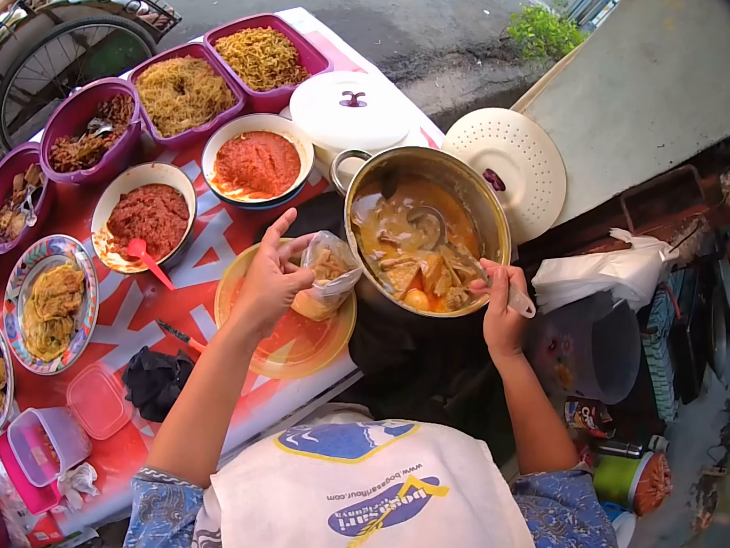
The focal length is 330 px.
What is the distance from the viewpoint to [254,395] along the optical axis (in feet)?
1.50

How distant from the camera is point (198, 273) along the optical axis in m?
0.47

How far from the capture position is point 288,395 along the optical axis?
0.47 m

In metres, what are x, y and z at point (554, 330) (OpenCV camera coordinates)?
(0.509, 0.134, 0.757)

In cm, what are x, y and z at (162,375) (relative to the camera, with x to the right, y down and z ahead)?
(-29.8, 14.7, 40.3)

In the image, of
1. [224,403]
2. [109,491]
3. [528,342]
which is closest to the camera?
[224,403]

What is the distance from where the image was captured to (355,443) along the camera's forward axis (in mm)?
255

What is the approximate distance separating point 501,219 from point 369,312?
25.4cm

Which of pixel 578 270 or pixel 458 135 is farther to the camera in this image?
pixel 458 135

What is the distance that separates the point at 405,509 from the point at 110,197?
0.54 meters

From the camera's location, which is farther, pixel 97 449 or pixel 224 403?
pixel 97 449

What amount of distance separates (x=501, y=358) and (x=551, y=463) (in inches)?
5.75

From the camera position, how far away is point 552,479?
0.26 meters

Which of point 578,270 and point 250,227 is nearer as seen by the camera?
point 578,270

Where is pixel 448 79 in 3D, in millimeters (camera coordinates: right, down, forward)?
(586, -1281, 1843)

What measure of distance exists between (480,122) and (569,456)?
0.51m

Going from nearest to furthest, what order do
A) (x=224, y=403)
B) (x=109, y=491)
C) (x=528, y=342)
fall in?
(x=224, y=403)
(x=109, y=491)
(x=528, y=342)

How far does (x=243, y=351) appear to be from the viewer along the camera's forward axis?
0.30m

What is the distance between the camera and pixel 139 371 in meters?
0.39

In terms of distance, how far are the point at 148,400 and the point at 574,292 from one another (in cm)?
63.8

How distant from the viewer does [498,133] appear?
47.9cm

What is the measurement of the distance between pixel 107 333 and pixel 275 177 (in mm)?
378

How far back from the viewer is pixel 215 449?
10.86 inches
